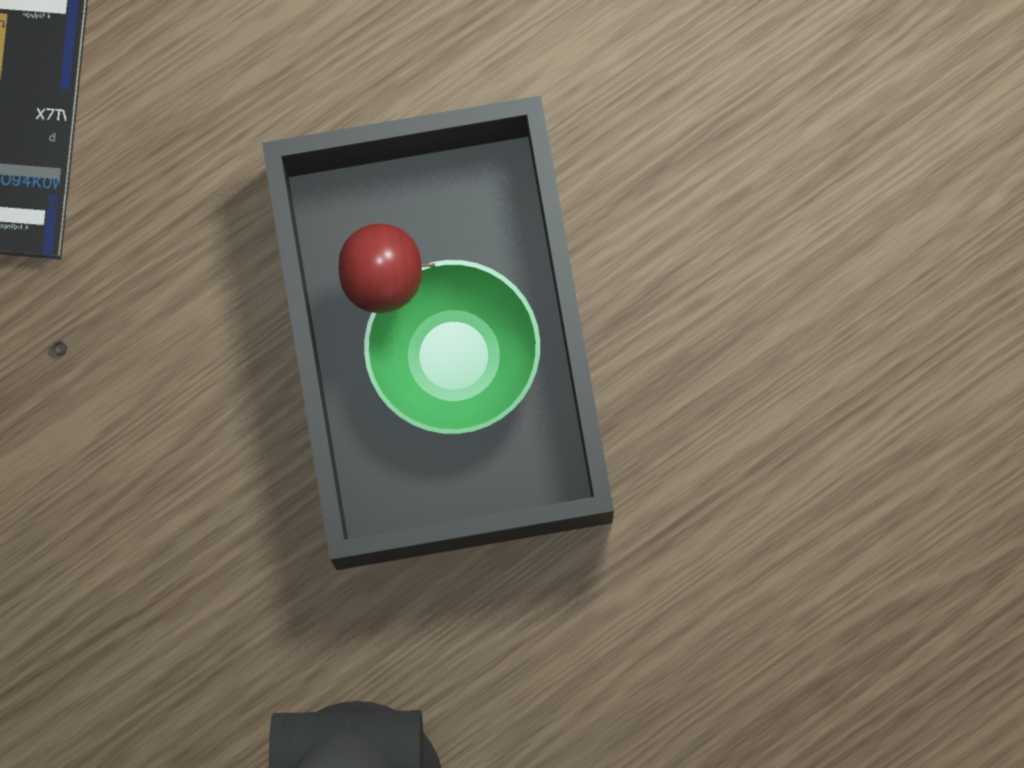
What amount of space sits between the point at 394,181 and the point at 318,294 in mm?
99

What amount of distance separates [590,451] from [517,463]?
8.9 cm

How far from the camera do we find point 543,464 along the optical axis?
2.611 metres

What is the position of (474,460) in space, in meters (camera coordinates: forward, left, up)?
(2.612, 0.027, -0.055)

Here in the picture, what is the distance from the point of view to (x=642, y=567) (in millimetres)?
2602

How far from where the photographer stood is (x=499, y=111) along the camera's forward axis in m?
2.577

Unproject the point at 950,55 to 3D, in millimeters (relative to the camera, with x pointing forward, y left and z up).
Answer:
(2656, -319, 239)

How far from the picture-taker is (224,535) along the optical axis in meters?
2.609

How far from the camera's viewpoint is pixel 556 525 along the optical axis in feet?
8.402

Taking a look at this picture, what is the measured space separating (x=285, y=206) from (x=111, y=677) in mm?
358

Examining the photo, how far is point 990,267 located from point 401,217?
0.427m

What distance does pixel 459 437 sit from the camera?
261.5 cm

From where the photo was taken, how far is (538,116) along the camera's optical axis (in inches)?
101.42

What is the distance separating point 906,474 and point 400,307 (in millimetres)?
383

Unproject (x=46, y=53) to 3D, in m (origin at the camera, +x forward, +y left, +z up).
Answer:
(2.647, 0.338, 0.240)

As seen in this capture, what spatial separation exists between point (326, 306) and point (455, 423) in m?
0.132

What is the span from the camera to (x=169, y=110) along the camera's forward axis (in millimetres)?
2657

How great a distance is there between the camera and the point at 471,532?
8.306 feet
